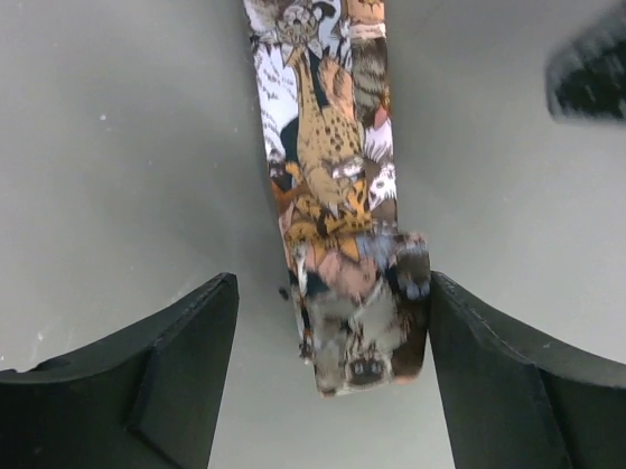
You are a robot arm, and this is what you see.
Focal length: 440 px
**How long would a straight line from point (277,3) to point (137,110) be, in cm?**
A string stretched from point (277,3) to point (137,110) would measure 6 centimetres.

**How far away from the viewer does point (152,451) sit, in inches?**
Seen from the camera, point (152,451) lies at a depth of 3 inches.

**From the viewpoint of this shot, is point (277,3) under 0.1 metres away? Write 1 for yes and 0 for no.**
0

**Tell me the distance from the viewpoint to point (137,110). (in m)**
The depth of point (137,110) is 0.15 metres.

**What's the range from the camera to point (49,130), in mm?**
In this image, the depth of point (49,130) is roughly 149 millimetres.

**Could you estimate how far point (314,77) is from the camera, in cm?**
Along the camera's viewing axis, point (314,77) is 13 centimetres out.

